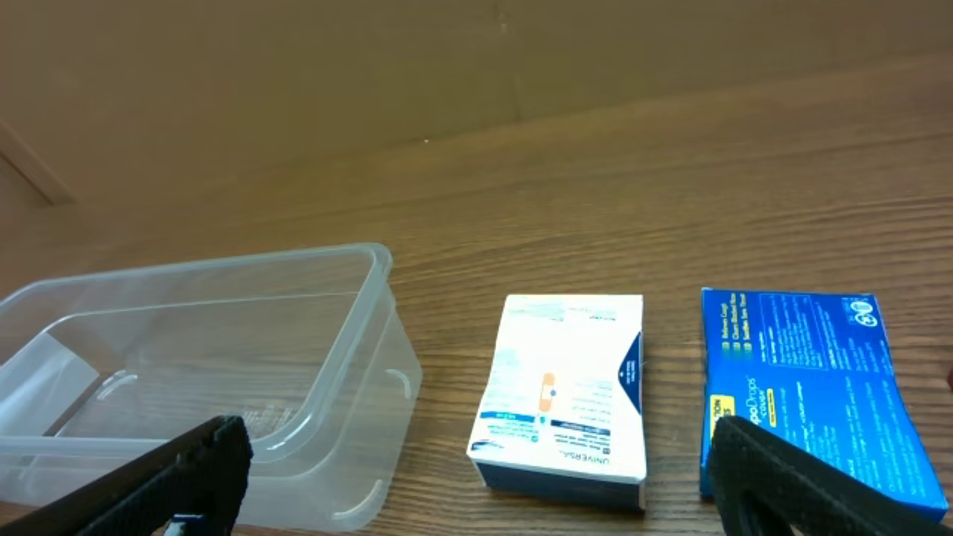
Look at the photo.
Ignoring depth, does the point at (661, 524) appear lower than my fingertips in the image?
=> Yes
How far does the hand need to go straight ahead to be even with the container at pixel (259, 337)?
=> 23 centimeters
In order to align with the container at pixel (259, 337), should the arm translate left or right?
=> Left
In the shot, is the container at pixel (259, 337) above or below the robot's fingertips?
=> Above
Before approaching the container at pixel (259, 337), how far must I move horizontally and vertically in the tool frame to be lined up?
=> 16 centimeters left, 13 centimeters down
